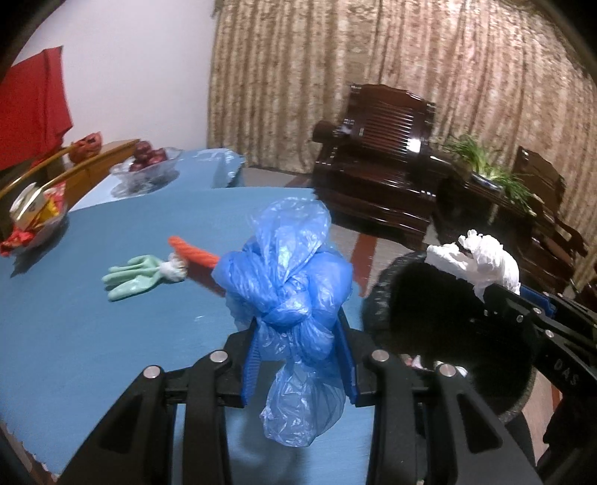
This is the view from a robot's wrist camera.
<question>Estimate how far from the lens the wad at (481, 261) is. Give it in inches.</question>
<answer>5.6 inches</answer>
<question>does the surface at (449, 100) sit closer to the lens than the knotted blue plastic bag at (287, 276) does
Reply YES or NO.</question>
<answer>NO</answer>
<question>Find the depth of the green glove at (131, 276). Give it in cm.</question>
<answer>29.2 centimeters</answer>
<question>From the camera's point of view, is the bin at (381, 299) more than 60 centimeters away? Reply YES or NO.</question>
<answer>NO</answer>
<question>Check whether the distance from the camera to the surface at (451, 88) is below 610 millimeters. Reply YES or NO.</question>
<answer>NO</answer>
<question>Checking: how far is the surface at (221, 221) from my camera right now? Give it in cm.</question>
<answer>45.8 centimeters</answer>
